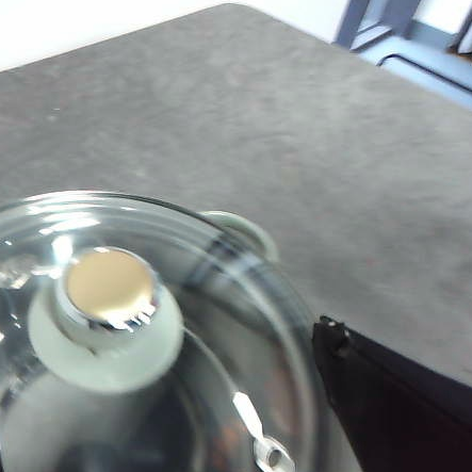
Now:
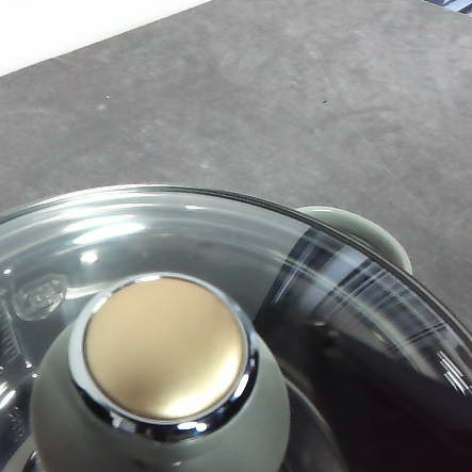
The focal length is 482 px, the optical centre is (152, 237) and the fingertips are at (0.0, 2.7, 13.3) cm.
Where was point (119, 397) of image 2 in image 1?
[84, 309]
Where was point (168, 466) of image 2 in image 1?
[108, 352]
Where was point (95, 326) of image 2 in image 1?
[72, 273]
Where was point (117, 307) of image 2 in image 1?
[85, 264]
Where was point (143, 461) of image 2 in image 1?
[95, 349]
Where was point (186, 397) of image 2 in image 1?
[120, 310]
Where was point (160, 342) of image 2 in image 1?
[107, 284]
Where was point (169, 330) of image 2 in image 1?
[113, 278]
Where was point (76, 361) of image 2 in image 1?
[60, 292]
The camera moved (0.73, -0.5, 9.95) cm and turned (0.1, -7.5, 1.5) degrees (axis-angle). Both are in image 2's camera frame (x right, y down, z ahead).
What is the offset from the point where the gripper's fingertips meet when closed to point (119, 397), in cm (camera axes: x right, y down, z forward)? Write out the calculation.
Match in image 1: (84, 309)
Lens distortion: small
With the camera's turn undone = (84, 309) rotated by (-0.1, 7.5, -1.5) degrees = (149, 310)
Parallax in y = 310 - 397 = -87 px
Pixels from centre = 310 - 237 = 73 px
Depth = (focal length * move down - pixels from centre * move ahead) / parallax = (482 * (-0.5) - 73 * 9.95) / (-87) = (-241 - 726.35) / (-87) = -967.35 / (-87) = 11.1 cm
Right of the camera = (x - centre x) * depth / focal length = (119 - 152) * 11.1 / 482 = -0.8 cm
Down from the camera = (y - centre y) * depth / focal length = (397 - 237) * 11.1 / 482 = 3.7 cm
Offset = (right, down, depth) - fingertips = (-0.8, 3.7, 11.1) - (0.0, 2.7, 13.3) = (-0.8, 1.0, -2.2) cm
Between the fingers? yes
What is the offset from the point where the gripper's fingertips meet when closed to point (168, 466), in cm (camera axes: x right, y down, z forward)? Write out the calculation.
Match in image 1: (108, 352)
Lens distortion: small
With the camera's turn undone = (108, 352) rotated by (-0.1, 7.5, -1.5) degrees = (174, 353)
Parallax in y = 353 - 466 = -113 px
Pixels from centre = 353 - 237 = 116 px
Depth = (focal length * move down - pixels from centre * move ahead) / parallax = (482 * (-0.5) - 116 * 9.95) / (-113) = (-241 - 1154.2) / (-113) = -1395.2 / (-113) = 12.3 cm
Right of the camera = (x - centre x) * depth / focal length = (168 - 152) * 12.3 / 482 = 0.4 cm
Down from the camera = (y - centre y) * depth / focal length = (466 - 237) * 12.3 / 482 = 5.8 cm
Offset = (right, down, depth) - fingertips = (0.4, 5.8, 12.3) - (0.0, 2.7, 13.3) = (0.4, 3.1, -1.0) cm
Between the fingers? no
